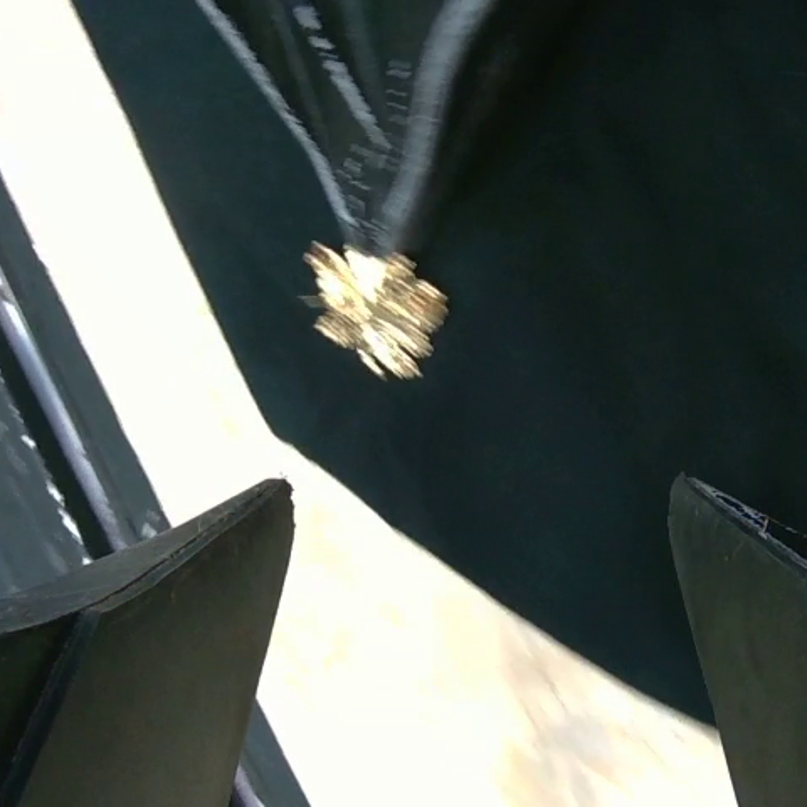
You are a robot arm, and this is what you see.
- Along the direction of approach, how far does the garment seen at <710, 227> lie ahead of the tips?
- 45 millimeters.
- Along the tool's pointing axis, how far past the tip is the small pink-and-gold leaf-shaped brooch seen at <384, 315>?
- 55 millimeters.
- The gripper needs to line up with the small pink-and-gold leaf-shaped brooch seen at <384, 315>; what side-to-side move does that take?
- 27 millimeters to the left.
- Within 30 millimeters, is the end effector aimed at the garment seen at <710, 227>?
- No.
